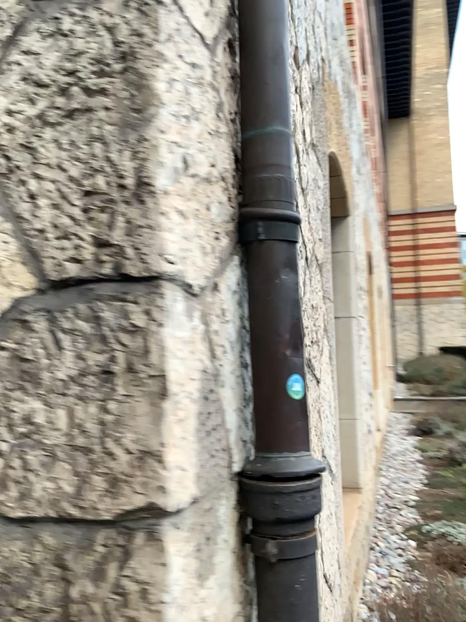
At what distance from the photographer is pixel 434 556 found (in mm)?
2628

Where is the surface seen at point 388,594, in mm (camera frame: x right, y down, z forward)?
(596, 1088, 2445)

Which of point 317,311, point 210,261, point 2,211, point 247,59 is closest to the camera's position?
point 2,211

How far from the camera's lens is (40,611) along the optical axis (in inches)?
33.2

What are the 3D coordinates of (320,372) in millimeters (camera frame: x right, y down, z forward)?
(349, 242, 2486)

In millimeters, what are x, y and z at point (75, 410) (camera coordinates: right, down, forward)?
(-212, 134, 845)

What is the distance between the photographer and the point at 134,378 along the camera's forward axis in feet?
2.74

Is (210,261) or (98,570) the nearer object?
(98,570)

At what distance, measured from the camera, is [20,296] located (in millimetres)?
884

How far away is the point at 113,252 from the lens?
0.84 meters

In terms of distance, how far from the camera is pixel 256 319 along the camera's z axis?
113 centimetres

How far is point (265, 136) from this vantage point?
1.15 metres

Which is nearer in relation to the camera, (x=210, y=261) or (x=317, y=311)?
(x=210, y=261)

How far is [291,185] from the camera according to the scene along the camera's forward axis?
3.82 feet

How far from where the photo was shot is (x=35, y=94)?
894 millimetres

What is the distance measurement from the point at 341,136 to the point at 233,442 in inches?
117

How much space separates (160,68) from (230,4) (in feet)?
1.66

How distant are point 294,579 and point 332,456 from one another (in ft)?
5.13

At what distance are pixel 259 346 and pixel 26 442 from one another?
1.46 feet

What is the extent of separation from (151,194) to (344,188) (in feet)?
9.90

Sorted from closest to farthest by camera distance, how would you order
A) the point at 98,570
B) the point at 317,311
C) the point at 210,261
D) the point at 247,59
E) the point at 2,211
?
1. the point at 98,570
2. the point at 2,211
3. the point at 210,261
4. the point at 247,59
5. the point at 317,311

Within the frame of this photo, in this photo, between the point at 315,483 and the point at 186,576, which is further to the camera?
the point at 315,483

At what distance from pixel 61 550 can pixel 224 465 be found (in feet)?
0.98
